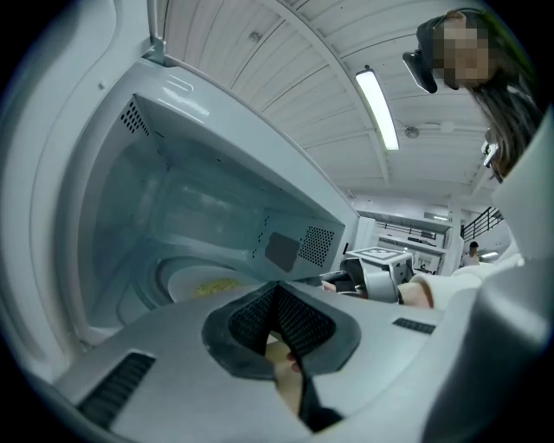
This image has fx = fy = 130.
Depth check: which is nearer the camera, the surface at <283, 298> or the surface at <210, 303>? surface at <210, 303>
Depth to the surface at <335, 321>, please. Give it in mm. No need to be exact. 52
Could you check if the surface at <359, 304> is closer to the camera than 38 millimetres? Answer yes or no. No.
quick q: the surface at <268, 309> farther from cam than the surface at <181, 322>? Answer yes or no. Yes.
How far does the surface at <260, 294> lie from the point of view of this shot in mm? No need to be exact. 83
